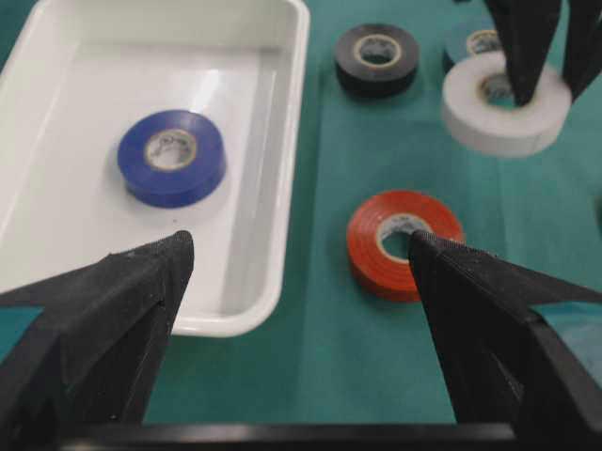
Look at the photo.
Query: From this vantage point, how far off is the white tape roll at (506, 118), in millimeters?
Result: 301 mm.
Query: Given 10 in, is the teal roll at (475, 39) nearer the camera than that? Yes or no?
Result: No.
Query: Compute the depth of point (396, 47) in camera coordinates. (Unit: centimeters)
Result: 47.6 cm.
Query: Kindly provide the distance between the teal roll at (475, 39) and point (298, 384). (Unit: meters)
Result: 0.309 m.
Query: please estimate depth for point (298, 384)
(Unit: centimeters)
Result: 35.2 cm.
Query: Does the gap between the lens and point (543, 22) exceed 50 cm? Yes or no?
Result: No.
